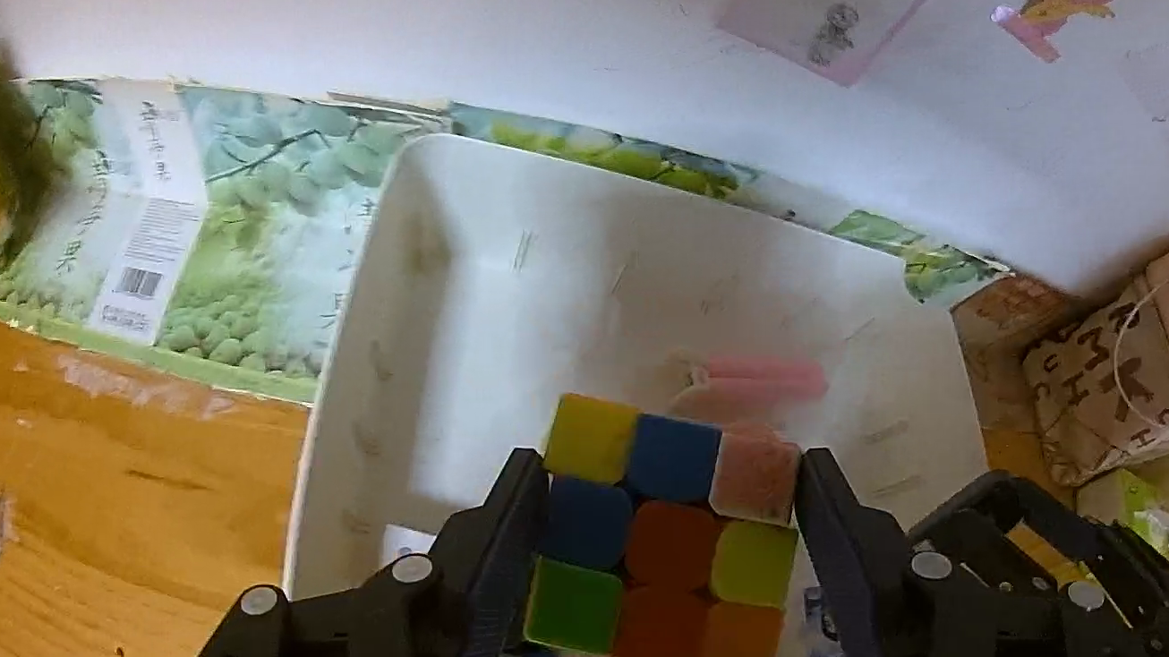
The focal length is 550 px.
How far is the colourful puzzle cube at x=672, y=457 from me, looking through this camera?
Estimated at 0.108 m.
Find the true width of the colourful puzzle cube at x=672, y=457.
It measures about 0.017 m.
